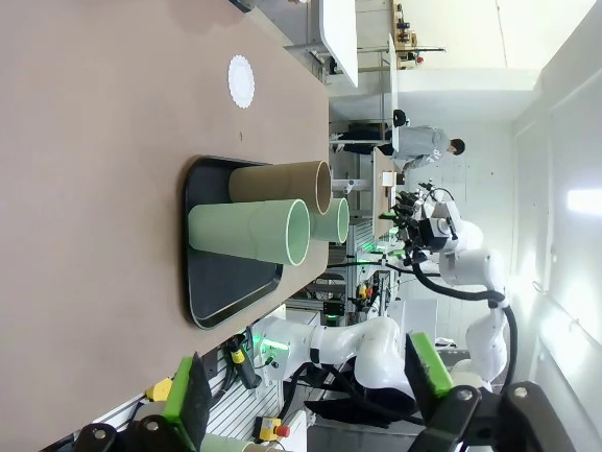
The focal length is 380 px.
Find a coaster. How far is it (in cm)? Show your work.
Location: (240, 80)
Edges: (241, 55), (241, 108)
Apparent size = 108 - 55 = 53 px
True size ≈ 9.0 cm
Depth = focal length · true size / apparent size = 380 · 9.0 / 53 = 64.5 cm
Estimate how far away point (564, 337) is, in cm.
292.9
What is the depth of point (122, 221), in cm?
38.8
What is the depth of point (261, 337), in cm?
105.6
